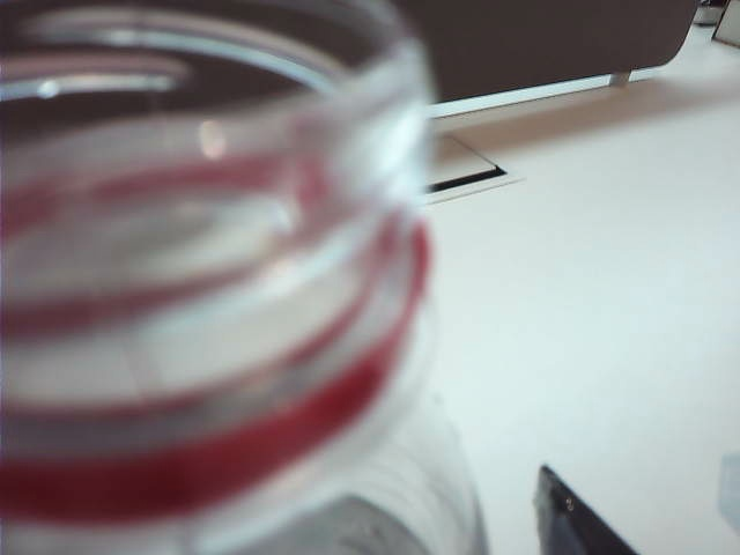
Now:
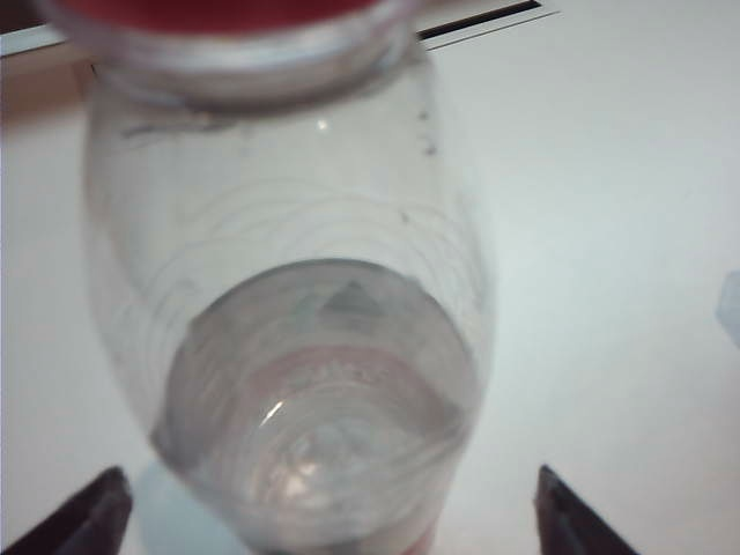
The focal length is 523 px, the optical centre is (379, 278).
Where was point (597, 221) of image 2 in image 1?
[579, 395]
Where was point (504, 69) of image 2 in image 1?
[474, 231]
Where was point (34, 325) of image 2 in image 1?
out of view
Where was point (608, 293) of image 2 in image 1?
[600, 483]
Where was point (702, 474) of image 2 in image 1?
out of view
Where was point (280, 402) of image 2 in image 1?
out of view
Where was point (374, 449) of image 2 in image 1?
out of view
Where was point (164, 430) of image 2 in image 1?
out of view
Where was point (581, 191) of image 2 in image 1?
[559, 360]
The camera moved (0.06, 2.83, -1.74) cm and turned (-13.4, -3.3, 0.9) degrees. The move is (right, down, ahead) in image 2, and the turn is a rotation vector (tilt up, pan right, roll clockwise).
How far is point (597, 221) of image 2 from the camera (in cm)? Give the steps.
Same point in image 1: (579, 395)
Lens distortion: small
Without the rotation = (579, 395) rotated by (13.4, 3.3, -0.9) degrees = (610, 269)
Shift in y = 269 - 221 = 48 px
Pixels from centre = 269 - 278 = -9 px
Depth = (focal length * move down - pixels from centre * move ahead) / shift = (523 * 2.83 - (-9) * (-1.74)) / 48 = (1480.09 - 15.66) / 48 = 1464.43 / 48 = 30.5 cm
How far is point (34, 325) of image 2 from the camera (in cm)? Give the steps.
Same point in image 1: out of view, so can't triangulate
Estimated depth ~ 27.1 cm
